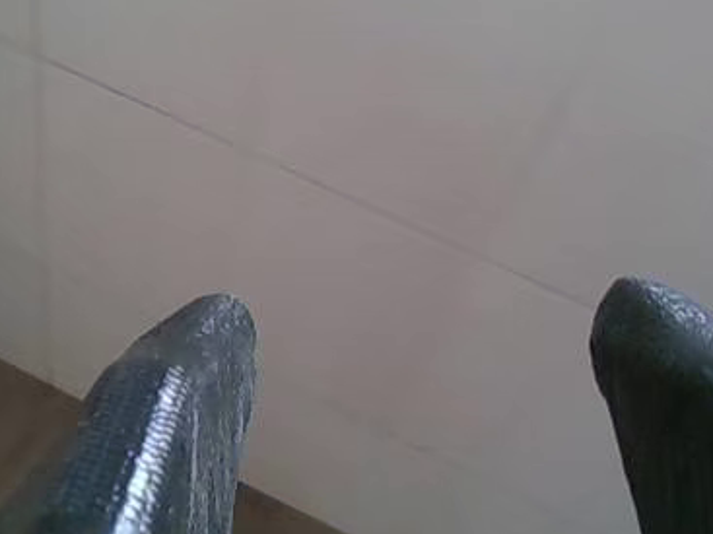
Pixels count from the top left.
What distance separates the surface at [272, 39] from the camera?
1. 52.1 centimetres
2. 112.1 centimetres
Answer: 1.
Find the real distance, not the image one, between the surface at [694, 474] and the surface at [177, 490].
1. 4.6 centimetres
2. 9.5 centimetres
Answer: 1.
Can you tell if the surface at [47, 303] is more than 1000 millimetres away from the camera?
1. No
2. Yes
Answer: 1.
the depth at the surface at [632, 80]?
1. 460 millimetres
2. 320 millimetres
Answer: 1.
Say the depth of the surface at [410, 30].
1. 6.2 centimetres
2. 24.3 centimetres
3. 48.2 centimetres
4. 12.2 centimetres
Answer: 3.
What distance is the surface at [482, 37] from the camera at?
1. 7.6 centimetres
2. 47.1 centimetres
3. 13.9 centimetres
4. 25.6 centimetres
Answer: 2.
